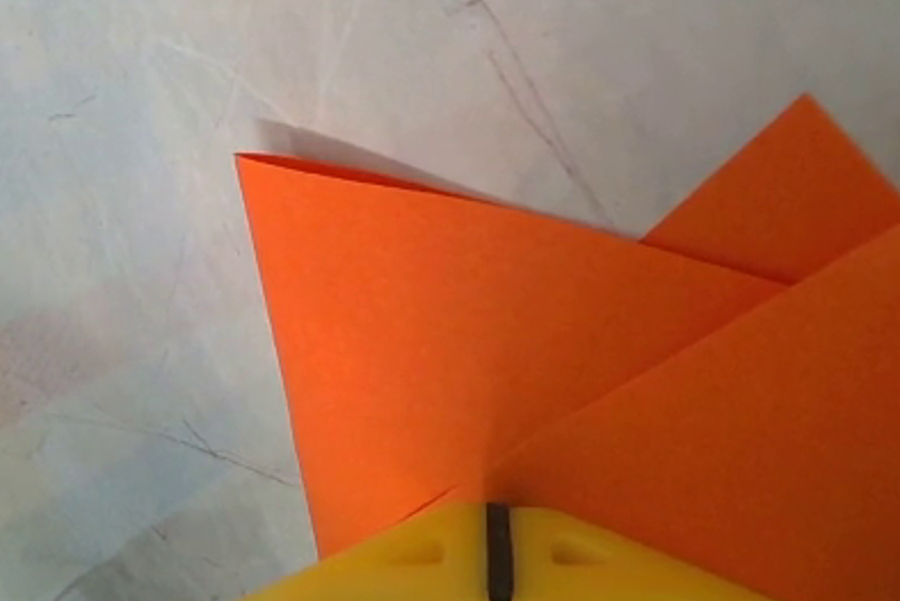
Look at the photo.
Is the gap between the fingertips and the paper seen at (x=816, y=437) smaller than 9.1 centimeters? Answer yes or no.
Yes
